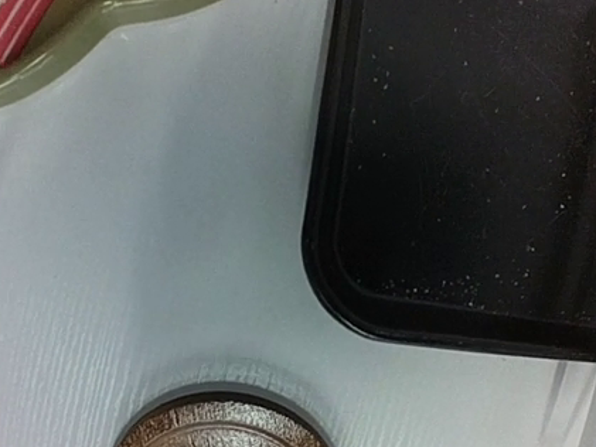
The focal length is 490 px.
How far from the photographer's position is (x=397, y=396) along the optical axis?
20.5 cm

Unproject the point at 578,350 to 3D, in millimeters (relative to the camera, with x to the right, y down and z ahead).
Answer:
(126, 54, 188)

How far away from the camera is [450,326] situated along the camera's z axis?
195 mm

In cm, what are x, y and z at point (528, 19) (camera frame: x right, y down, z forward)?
(11.9, -10.8, 22.0)

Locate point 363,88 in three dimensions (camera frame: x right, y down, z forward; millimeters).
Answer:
(29, -60, 208)

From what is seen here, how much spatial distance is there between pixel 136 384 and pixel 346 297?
97mm

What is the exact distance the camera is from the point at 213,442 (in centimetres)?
18.6

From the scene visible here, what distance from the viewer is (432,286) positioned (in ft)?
0.678

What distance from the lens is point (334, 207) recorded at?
0.201 m

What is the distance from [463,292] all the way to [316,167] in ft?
0.291

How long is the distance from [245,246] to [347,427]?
0.301 feet

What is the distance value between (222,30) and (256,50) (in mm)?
18

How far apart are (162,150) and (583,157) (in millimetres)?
204

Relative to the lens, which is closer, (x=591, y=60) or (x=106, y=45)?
(x=106, y=45)

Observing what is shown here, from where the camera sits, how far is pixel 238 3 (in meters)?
0.206

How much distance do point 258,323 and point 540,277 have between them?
0.134 metres

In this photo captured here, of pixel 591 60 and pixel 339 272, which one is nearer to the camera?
pixel 339 272

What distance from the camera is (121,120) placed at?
0.198 meters

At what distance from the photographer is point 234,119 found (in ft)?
0.666

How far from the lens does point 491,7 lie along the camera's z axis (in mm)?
218
